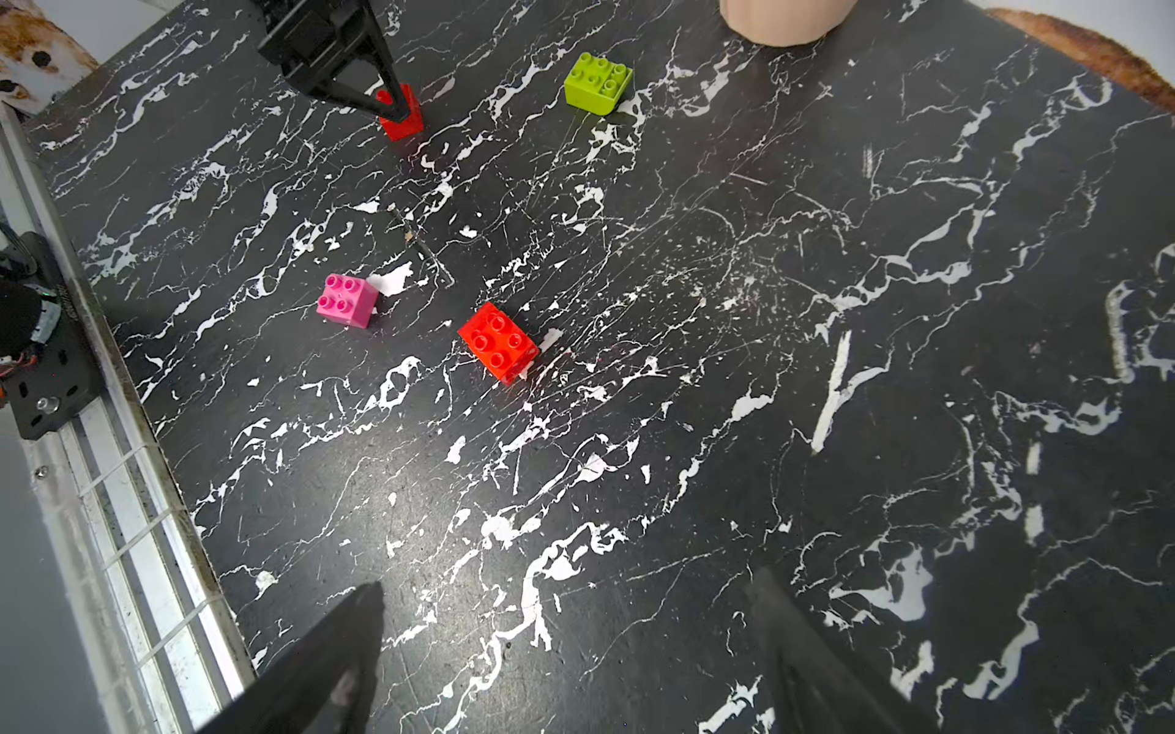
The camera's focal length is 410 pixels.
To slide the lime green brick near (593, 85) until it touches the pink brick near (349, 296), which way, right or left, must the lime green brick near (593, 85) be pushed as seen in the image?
left
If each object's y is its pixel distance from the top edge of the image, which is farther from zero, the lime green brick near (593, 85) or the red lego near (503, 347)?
the red lego
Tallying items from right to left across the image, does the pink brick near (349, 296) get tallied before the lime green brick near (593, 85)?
no
